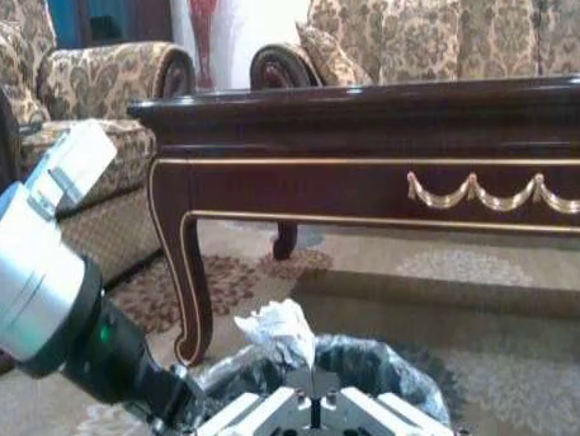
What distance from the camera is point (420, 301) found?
129.4cm

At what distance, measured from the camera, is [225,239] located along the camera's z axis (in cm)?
193.1

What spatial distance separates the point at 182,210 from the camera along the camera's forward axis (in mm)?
982

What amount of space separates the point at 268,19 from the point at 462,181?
7.912 ft

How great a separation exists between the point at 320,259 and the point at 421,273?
39.3 centimetres

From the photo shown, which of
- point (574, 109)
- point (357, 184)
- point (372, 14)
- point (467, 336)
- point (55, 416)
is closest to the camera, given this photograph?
point (574, 109)

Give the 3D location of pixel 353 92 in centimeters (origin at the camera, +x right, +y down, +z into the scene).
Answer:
(11.9, -17.6, 78.3)

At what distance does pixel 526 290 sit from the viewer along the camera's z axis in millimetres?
1309

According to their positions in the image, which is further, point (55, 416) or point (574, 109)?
point (55, 416)

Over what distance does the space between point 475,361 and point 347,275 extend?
1.867 ft

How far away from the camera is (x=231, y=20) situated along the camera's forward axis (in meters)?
3.01

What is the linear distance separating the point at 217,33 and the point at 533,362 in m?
2.68

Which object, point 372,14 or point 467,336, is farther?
point 372,14

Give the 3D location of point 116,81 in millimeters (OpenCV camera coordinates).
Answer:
(-695, -405, 1661)

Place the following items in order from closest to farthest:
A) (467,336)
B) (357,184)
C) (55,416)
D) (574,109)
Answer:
(574,109) < (357,184) < (55,416) < (467,336)

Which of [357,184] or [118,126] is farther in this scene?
[118,126]

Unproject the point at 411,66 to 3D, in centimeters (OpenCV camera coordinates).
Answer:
(64.1, -59.4, 219.7)

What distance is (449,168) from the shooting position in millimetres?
774

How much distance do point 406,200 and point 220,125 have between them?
16.23 inches

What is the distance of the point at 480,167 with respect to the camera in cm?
75.6

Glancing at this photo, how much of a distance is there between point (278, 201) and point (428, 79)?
155.7cm

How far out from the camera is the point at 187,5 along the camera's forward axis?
10.158 ft

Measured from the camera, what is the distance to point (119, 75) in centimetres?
166.2
